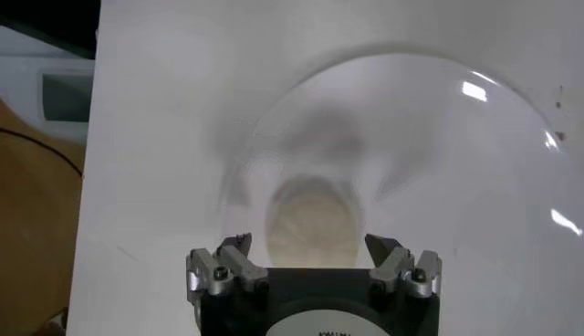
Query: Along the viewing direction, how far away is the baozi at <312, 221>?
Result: 10.7 inches
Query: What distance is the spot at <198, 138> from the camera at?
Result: 11.1 inches
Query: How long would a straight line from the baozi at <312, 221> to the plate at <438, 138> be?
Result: 5.5 inches
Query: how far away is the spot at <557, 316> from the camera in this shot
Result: 10.6 inches
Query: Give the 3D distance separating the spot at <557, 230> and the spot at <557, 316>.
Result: 3.0 inches
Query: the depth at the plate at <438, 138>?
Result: 10.8 inches
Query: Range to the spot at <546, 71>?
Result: 11.2 inches
